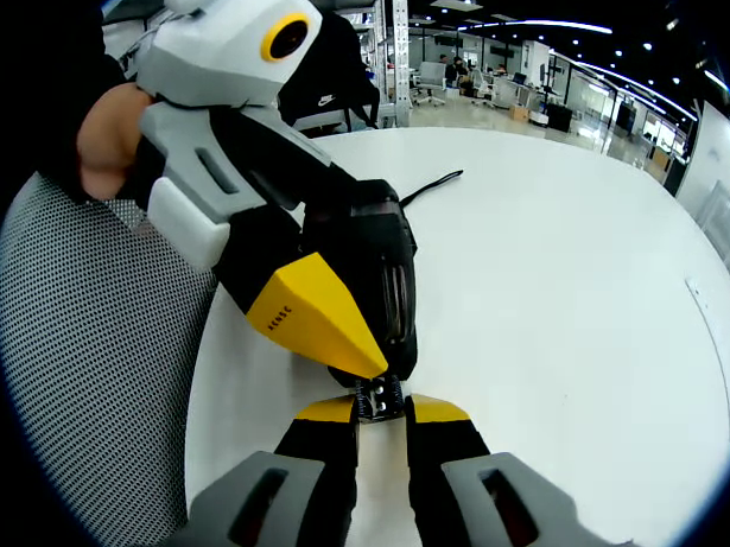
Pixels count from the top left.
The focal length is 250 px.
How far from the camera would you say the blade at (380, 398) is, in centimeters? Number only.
11
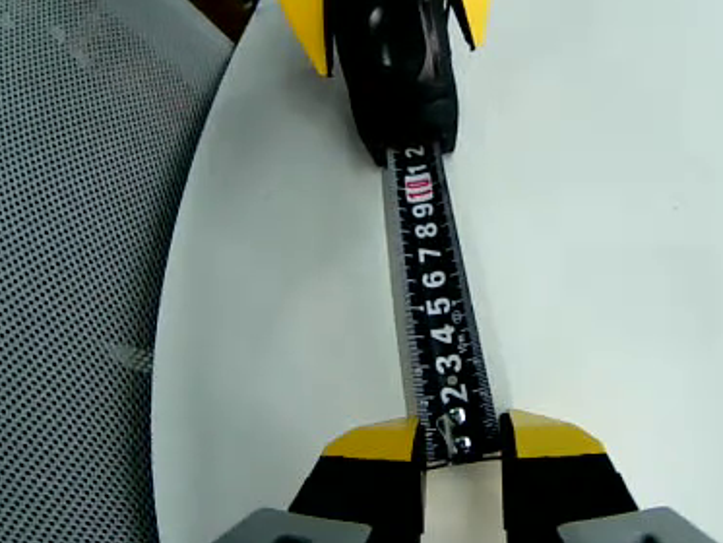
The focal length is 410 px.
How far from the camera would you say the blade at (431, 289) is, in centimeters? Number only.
14
